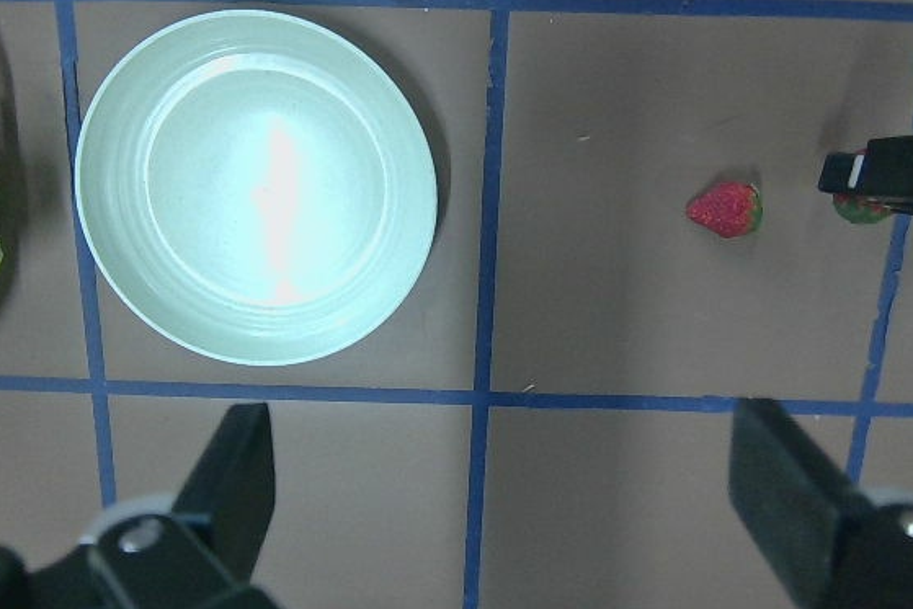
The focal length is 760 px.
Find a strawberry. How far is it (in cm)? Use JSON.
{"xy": [729, 209], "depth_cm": 41.3}
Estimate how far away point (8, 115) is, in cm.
43.0
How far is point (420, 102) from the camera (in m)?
0.426
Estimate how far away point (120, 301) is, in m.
0.458
